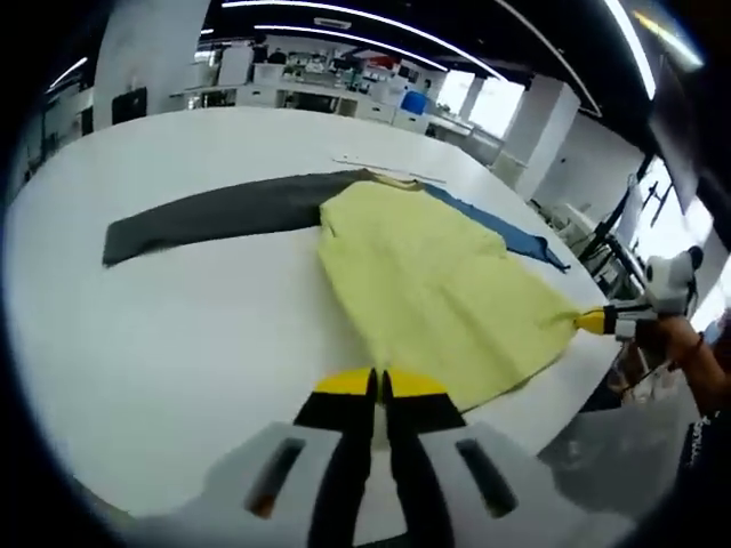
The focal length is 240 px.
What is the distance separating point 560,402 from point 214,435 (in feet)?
1.162

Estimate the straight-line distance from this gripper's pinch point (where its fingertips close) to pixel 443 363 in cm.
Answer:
8.8

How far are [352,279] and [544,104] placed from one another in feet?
16.219

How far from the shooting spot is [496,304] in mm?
264

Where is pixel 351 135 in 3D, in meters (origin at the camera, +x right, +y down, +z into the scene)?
(-0.077, -0.419, 0.674)

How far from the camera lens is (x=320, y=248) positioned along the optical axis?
0.245 metres

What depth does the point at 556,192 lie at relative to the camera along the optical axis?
379.3cm

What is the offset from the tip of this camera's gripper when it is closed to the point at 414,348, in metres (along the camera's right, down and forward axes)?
(0.033, 0.015, 0.061)

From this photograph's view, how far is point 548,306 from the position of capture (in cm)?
28.1

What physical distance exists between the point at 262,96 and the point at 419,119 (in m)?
1.645

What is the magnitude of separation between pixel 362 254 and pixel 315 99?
3362 millimetres

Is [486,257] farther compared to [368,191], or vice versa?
[368,191]

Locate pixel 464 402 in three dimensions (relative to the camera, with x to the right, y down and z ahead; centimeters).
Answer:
(7.2, 10.9, 16.4)

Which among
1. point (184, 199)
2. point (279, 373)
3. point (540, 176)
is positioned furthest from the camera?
point (540, 176)

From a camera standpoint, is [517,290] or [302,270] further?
[517,290]

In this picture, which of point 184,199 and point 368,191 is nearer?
point 184,199

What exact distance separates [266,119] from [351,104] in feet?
6.423

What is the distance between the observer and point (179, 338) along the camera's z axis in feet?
0.467

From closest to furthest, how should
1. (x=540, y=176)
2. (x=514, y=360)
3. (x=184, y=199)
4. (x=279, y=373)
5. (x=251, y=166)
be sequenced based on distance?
(x=279, y=373)
(x=514, y=360)
(x=184, y=199)
(x=251, y=166)
(x=540, y=176)

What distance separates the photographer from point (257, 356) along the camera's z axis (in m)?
0.161

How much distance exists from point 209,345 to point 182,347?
0.086 ft

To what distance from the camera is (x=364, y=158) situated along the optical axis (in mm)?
534

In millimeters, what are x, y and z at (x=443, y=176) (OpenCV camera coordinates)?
(191, -258, 624)

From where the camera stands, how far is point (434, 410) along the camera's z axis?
77 millimetres

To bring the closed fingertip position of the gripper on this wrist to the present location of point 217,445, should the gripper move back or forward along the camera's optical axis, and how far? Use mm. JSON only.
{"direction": "back", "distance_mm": 23}

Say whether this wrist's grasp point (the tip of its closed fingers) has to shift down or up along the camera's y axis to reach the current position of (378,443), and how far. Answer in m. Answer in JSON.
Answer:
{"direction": "down", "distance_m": 0.075}

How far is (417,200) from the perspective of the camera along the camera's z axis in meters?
0.414
